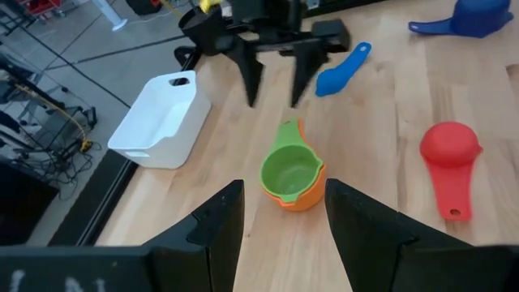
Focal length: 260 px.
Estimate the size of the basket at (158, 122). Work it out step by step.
Actual span ≈ 20.8 cm
Opposite edges: (138, 163), (196, 75)
Span in the image = √((196 − 138)² + (163 − 75)²) = 105 px
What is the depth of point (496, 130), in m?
0.323
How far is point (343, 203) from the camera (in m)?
0.085
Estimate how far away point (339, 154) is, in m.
0.388
